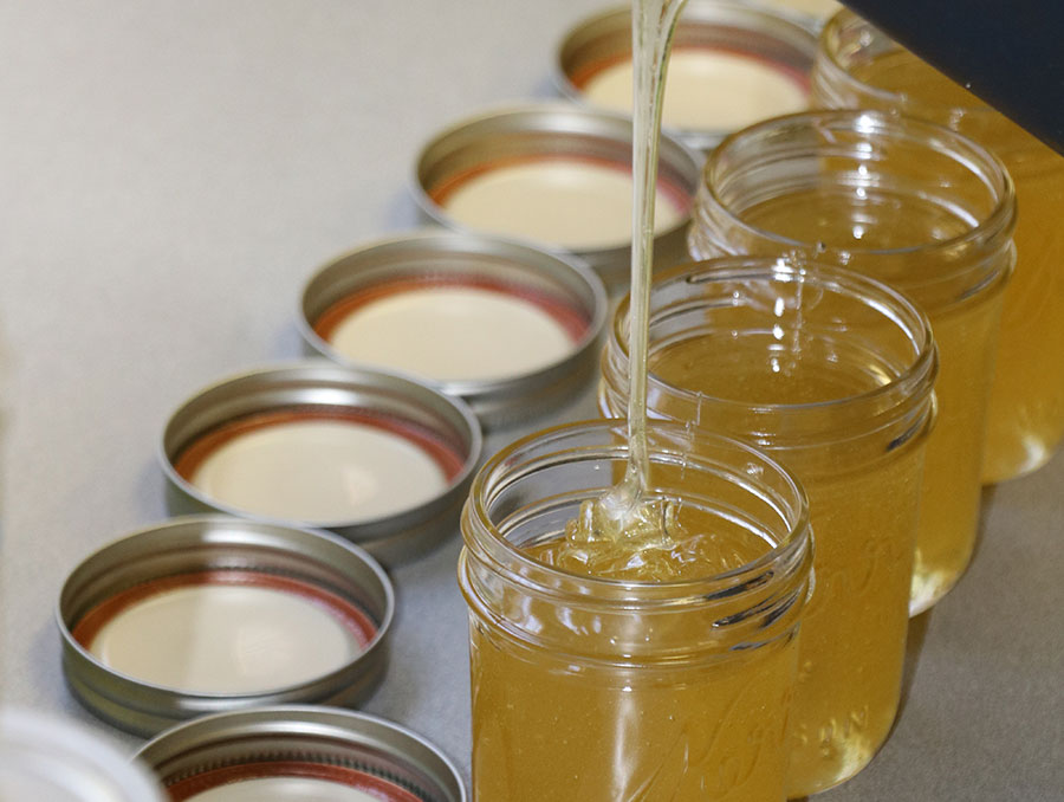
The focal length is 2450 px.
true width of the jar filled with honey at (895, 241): 72 mm
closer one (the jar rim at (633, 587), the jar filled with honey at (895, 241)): the jar rim
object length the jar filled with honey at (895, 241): 106 mm
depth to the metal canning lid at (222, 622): 554 mm
